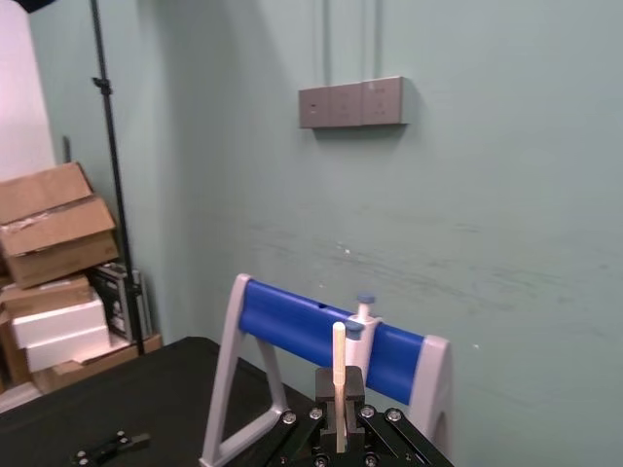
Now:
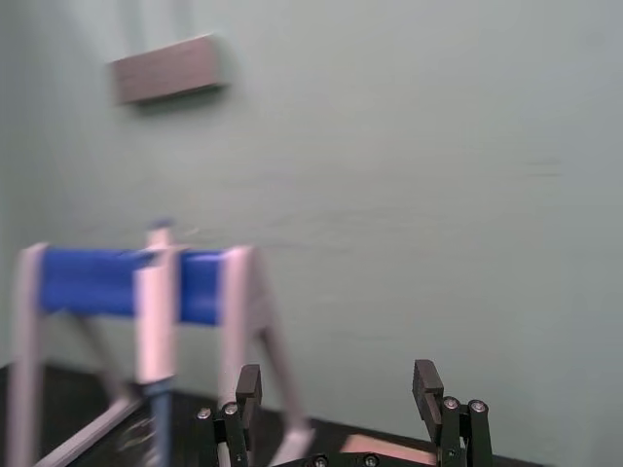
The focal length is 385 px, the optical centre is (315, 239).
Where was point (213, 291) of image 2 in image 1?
[402, 370]
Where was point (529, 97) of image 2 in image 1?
out of view
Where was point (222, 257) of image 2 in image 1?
[417, 343]
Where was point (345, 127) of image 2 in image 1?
[531, 186]
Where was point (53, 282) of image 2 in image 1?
[254, 312]
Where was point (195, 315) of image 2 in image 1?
[379, 385]
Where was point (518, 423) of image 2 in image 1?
out of view
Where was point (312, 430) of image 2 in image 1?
out of view
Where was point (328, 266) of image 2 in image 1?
[481, 318]
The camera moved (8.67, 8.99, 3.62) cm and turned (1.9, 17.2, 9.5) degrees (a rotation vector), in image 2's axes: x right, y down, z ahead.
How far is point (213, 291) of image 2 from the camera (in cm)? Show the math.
Same point in image 1: (402, 370)
Lens distortion: small
Without the rotation = (402, 370) rotated by (-1.9, -17.2, -9.5) degrees = (307, 374)
Disparity in x = 307 − 213 = 94 px
Pixels from centre = 307 − 315 = -8 px
Depth = (focal length × move right − pixels from centre × move ahead) / disparity = (385 × 8.67 − (-8) × 3.62) / 94 = (3337.95 − (-28.96)) / 94 = 3366.91 / 94 = 35.8 cm
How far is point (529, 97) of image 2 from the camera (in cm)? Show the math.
Same point in image 1: out of view, so can't triangulate
Depth ≈ 56.6 cm
